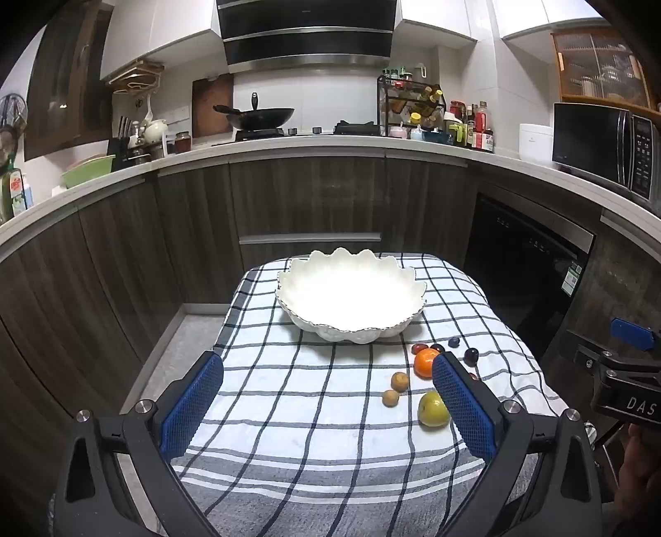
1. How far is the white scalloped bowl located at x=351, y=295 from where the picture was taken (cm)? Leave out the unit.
53.7
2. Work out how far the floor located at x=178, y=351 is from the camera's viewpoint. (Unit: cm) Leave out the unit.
98.4
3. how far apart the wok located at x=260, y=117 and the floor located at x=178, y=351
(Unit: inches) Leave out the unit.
43.4
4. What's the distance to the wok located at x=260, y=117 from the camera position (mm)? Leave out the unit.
907
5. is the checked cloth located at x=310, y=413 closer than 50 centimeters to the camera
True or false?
True.
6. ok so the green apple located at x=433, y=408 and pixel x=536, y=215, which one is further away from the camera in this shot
pixel x=536, y=215
